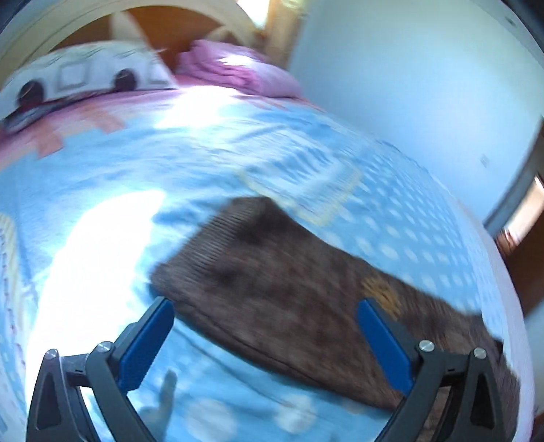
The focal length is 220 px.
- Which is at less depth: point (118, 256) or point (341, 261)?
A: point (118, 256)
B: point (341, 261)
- A
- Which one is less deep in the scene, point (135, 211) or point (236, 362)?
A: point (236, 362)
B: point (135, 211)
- A
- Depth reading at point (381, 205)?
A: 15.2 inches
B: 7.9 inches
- A
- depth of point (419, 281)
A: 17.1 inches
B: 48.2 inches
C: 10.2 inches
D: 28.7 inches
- C
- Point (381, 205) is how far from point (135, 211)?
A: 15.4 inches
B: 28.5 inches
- A
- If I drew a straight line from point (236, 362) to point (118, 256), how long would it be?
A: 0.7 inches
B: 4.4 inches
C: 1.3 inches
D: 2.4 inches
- B
